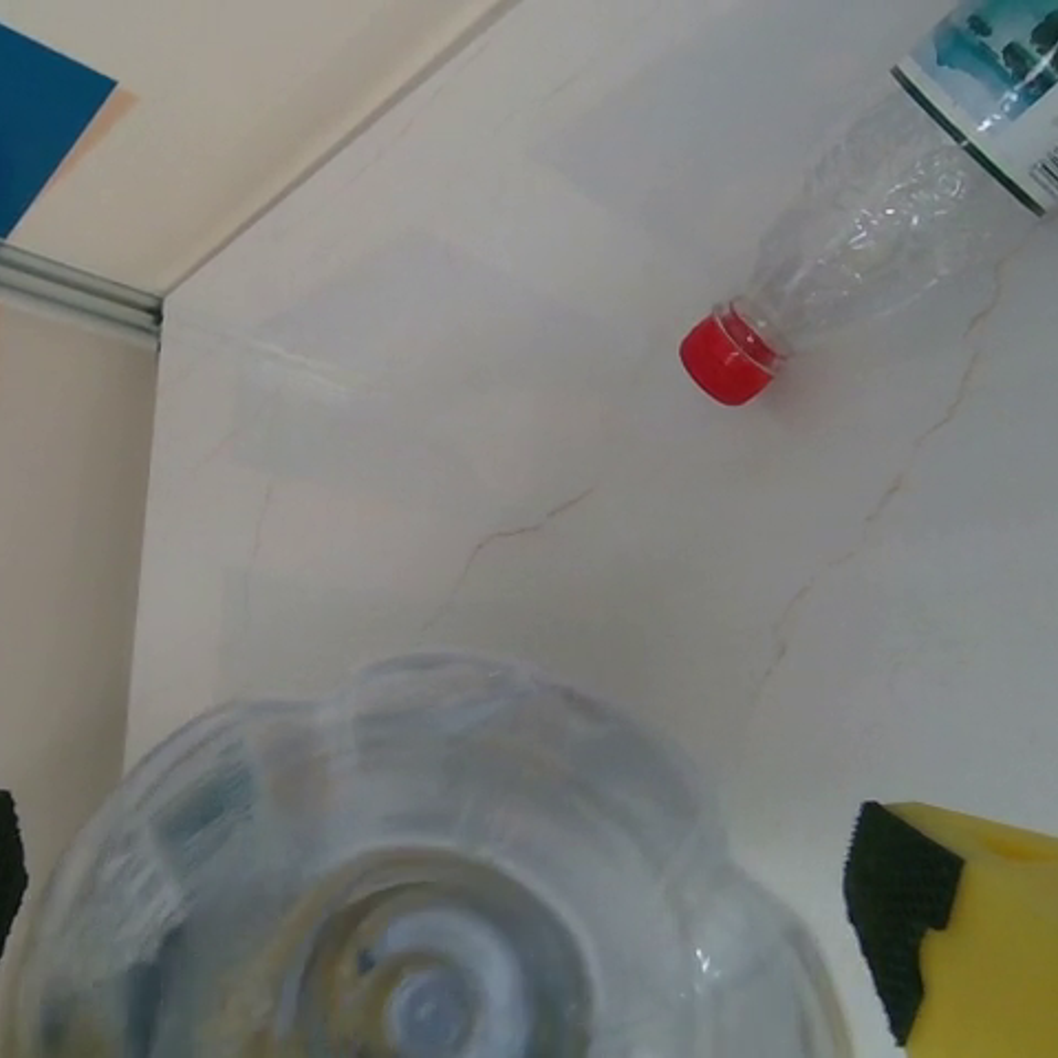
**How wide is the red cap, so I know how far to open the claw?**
About 1.2 inches.

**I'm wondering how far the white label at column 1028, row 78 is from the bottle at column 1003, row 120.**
About 0.4 inches.

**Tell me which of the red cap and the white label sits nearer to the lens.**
The white label.

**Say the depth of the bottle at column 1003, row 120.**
About 8.4 inches.

